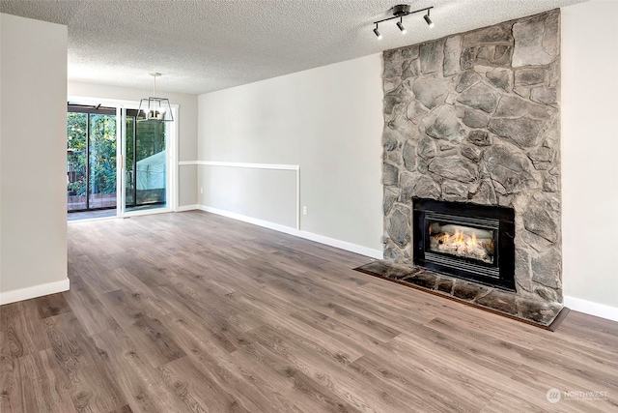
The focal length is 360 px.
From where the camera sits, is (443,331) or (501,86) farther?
(501,86)

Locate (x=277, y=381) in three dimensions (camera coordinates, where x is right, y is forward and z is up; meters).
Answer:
(-0.17, 1.99, -0.96)

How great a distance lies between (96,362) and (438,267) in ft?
10.2

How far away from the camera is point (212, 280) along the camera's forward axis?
11.7 ft

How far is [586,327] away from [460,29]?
269 centimetres

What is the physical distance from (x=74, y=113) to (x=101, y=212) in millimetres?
2155

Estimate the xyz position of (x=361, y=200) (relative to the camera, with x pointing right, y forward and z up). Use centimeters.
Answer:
(65, 448, 7)

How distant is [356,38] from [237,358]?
311 centimetres

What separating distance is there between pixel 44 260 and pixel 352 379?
2.89m

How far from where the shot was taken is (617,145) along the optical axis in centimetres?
268

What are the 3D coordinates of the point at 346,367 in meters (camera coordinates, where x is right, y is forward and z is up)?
(0.22, 2.13, -0.94)

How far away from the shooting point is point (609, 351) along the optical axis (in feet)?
7.59

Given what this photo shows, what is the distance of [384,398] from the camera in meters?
1.86

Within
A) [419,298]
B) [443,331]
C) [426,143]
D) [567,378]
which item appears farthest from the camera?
[426,143]

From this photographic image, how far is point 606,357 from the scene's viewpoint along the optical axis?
7.37 feet

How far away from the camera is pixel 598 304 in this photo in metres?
2.82

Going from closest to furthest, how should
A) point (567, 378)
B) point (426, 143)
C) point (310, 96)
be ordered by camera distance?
point (567, 378), point (426, 143), point (310, 96)

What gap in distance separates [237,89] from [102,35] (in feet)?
9.89

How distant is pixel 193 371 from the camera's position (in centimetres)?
206

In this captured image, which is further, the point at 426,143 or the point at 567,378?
the point at 426,143

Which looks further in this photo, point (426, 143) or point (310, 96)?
point (310, 96)

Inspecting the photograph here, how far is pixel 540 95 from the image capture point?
2992mm

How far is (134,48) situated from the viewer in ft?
13.4
